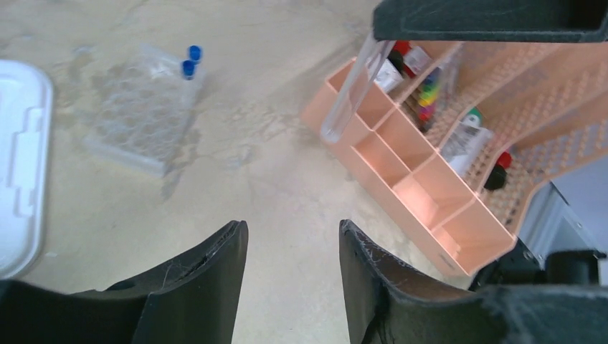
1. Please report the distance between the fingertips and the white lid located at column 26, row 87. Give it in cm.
33.0 cm
